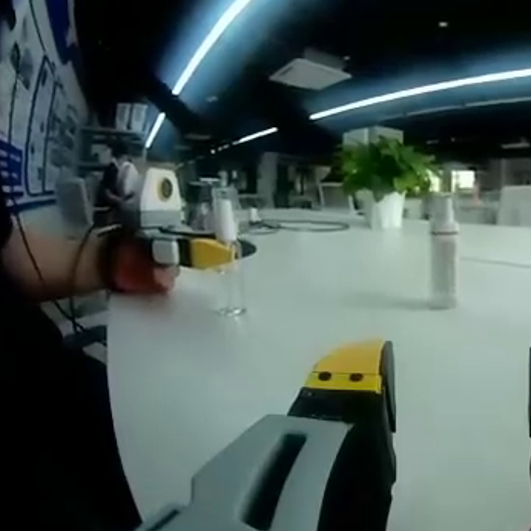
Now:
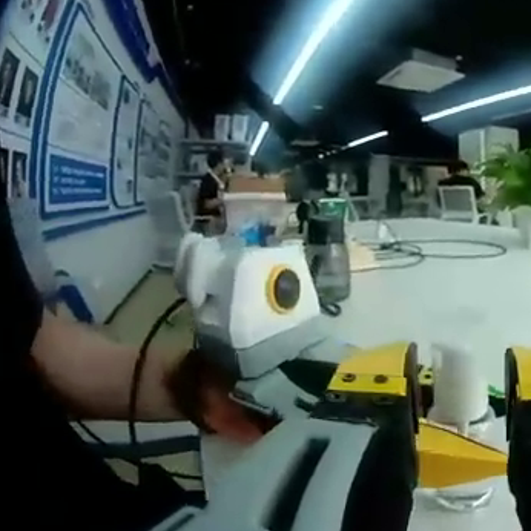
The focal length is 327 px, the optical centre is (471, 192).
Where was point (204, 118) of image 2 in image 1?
[106, 106]
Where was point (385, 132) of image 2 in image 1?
[275, 129]
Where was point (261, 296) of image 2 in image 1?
[155, 190]
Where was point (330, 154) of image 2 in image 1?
[222, 149]
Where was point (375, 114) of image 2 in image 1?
[266, 110]
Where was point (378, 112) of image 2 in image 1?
[269, 108]
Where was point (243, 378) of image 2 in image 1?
[141, 227]
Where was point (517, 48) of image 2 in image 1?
[404, 52]
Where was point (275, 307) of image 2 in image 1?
[161, 196]
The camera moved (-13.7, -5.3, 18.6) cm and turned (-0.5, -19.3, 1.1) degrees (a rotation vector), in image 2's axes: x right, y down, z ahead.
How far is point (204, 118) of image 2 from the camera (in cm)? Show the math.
Same point in image 1: (106, 106)
Lens distortion: too large to triangulate
Depth by eye: about 406.1 cm
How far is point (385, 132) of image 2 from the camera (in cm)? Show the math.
Same point in image 1: (275, 129)
Lens distortion: too large to triangulate
Depth by eye: about 556.5 cm
